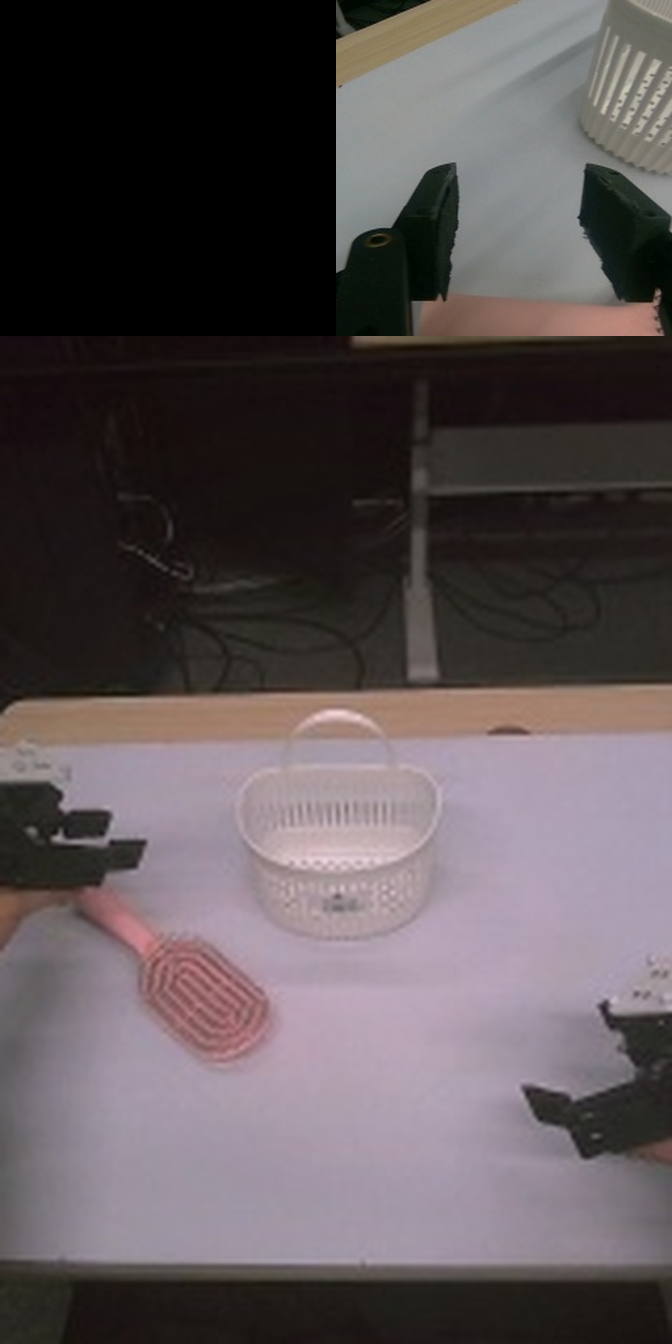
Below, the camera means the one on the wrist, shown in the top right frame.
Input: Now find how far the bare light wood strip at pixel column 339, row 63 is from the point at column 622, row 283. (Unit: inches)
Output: Just about 12.2 inches.
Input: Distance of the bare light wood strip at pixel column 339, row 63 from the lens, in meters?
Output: It's roughly 0.286 meters from the lens.
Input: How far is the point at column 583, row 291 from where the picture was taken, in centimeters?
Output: I'd estimate 16.8 centimeters.
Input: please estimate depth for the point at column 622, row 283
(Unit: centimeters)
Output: I'd say 7.8 centimeters.
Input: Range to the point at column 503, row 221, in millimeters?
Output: Maybe 188 millimeters.
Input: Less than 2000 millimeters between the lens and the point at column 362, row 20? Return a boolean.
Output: True
